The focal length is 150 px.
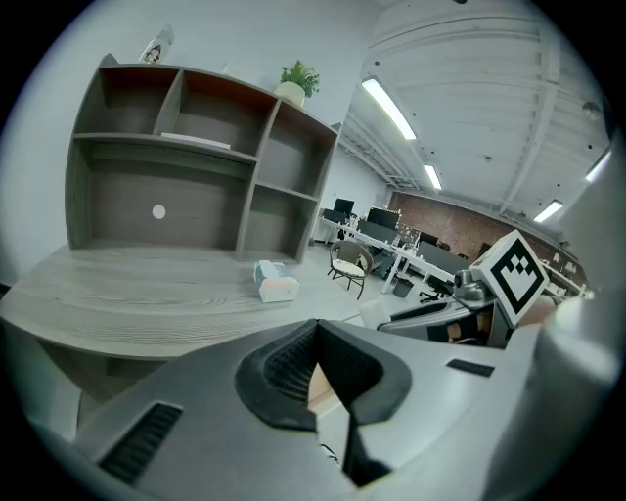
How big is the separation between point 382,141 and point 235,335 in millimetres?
3439

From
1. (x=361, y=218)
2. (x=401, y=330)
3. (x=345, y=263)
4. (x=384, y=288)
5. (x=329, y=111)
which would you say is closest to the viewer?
(x=401, y=330)

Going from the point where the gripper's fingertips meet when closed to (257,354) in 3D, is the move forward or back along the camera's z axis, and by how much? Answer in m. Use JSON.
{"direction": "back", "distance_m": 0.051}

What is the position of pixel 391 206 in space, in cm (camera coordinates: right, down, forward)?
(257.1, -135.1, 436.8)

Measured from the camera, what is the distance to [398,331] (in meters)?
0.13

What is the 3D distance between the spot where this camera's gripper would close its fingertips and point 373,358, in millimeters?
57

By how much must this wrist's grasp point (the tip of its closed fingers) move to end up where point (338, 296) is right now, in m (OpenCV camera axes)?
(0.073, 0.092, 0.325)

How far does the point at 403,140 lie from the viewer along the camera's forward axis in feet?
6.87

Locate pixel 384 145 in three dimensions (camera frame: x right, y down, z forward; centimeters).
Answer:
(143.8, -205.5, 241.3)

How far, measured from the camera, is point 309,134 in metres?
0.48

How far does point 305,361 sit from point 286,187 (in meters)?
0.57

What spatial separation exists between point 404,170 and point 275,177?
12.568ft

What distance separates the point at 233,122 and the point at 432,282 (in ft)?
10.12

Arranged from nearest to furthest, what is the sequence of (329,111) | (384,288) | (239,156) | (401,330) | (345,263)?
1. (401,330)
2. (239,156)
3. (329,111)
4. (345,263)
5. (384,288)

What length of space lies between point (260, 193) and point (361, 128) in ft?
8.99

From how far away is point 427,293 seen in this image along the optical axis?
8.352ft

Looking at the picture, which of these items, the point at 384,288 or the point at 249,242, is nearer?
the point at 249,242

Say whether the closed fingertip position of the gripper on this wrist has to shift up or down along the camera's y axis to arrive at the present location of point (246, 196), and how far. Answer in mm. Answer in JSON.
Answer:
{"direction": "up", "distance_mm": 212}

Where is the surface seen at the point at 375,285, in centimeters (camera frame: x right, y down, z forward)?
(102.0, 60.1, 226.2)

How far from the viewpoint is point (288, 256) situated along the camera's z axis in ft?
2.04

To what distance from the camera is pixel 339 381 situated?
76 millimetres

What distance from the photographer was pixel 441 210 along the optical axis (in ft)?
10.58

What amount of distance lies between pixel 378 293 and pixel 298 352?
227.0cm

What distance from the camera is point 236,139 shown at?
384mm

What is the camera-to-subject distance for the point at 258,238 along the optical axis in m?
0.57

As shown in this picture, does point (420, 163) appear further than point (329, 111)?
Yes

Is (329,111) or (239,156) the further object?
(329,111)
